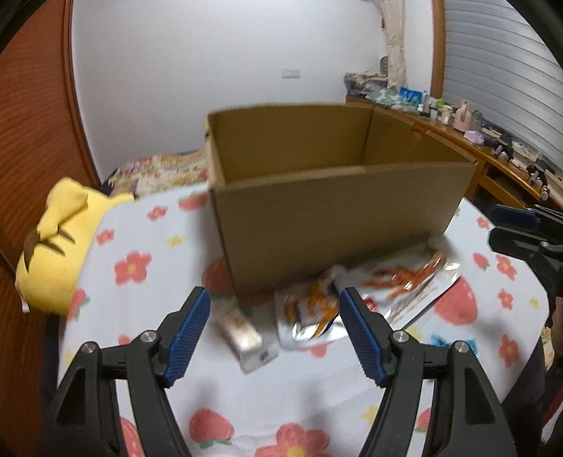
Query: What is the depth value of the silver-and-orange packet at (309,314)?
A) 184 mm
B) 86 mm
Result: A)
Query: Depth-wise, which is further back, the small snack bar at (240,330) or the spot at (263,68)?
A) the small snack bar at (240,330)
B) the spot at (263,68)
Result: B)
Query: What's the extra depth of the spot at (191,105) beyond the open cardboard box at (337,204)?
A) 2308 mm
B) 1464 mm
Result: B)
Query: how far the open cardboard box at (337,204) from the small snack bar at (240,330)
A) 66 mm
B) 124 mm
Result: B)
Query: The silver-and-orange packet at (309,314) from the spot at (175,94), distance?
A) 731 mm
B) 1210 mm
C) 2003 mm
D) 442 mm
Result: C)
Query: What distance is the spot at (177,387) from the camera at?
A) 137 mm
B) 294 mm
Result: A)
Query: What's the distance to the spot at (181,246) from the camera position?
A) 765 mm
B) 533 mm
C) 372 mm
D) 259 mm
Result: D)
